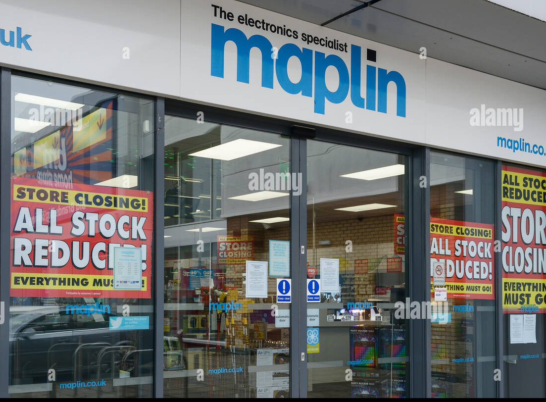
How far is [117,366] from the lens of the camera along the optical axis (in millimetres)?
4246

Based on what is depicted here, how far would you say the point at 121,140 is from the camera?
4.43m

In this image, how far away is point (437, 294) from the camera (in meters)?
6.17

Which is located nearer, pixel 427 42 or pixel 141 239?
pixel 141 239

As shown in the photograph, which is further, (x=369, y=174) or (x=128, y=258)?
(x=369, y=174)

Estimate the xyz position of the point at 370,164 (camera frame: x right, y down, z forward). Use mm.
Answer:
(950, -359, 5898)

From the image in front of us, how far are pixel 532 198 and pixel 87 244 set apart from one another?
5262 mm

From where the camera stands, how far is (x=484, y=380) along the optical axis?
255 inches

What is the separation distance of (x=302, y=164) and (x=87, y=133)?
6.30ft

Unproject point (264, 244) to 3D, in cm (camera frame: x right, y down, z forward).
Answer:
(-8, 37, 512)

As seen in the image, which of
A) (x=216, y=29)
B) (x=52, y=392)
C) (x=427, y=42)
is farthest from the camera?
(x=427, y=42)

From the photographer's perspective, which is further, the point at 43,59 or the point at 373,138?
the point at 373,138

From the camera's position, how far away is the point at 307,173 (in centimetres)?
543

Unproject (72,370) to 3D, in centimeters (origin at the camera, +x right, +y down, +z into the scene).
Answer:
(-134, 113, 404)

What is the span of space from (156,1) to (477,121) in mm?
3709

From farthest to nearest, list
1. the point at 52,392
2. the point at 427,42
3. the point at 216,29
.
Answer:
the point at 427,42
the point at 216,29
the point at 52,392

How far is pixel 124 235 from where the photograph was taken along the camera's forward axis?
14.2 ft

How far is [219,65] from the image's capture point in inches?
187

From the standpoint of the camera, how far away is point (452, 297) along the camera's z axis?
629 cm

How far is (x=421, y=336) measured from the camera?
5.92 m

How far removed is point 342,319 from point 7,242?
2994 millimetres

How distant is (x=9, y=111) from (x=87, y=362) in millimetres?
1734

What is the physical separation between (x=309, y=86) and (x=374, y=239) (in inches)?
64.1
